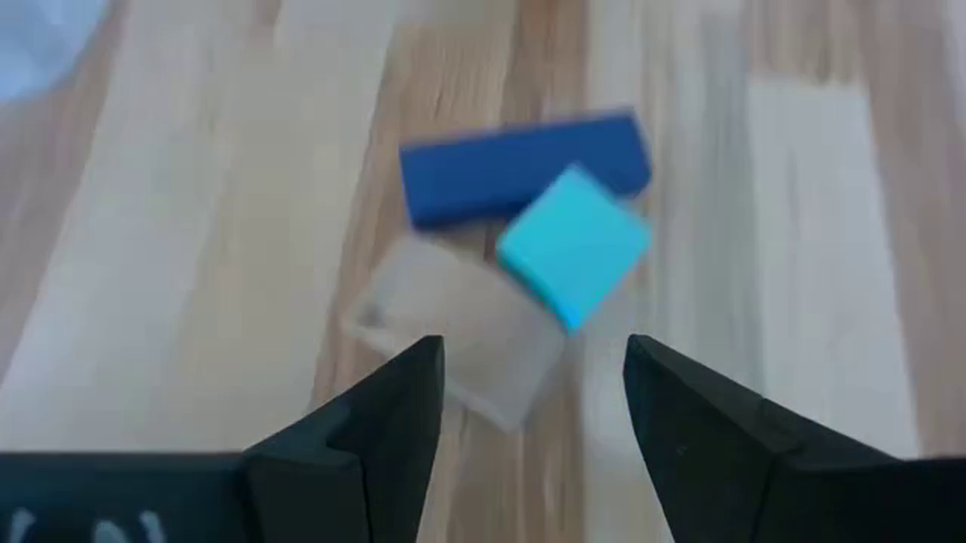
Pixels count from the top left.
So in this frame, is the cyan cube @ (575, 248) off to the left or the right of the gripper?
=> right
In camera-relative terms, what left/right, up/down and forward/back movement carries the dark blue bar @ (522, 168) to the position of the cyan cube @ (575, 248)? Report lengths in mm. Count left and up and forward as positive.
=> [-13, -26, -20]
